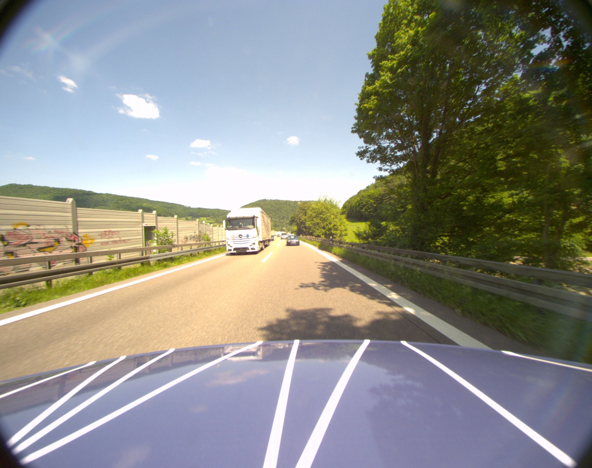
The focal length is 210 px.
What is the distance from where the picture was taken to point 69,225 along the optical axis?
859 centimetres

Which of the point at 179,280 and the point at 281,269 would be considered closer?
the point at 179,280

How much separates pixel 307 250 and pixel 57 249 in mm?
14752

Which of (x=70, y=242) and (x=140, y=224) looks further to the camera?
(x=140, y=224)

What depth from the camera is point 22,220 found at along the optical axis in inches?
279

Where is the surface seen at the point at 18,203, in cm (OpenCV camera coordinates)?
(-935, -110, 697)

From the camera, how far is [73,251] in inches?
344

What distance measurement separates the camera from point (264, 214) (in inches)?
889

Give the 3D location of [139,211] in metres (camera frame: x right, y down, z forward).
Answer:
(-9.56, -1.48, 12.64)

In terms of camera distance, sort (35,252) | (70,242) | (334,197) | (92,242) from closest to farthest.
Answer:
(35,252) → (70,242) → (92,242) → (334,197)

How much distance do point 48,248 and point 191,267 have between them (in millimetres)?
5302

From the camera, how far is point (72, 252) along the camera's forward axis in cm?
868

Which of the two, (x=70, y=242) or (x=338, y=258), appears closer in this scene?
(x=70, y=242)

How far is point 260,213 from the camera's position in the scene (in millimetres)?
19389

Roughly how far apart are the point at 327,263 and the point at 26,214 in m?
11.7

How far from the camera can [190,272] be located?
9888mm

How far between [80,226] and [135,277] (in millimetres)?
3328

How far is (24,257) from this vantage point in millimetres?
7144

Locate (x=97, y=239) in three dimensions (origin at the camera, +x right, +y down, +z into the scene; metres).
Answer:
(-9.44, 0.16, 9.85)

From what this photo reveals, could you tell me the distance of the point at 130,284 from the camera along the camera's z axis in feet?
25.9

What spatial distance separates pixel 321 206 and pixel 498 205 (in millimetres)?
40091

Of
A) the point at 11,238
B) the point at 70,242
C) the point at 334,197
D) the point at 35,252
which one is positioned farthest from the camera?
the point at 334,197

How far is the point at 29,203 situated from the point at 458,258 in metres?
18.2
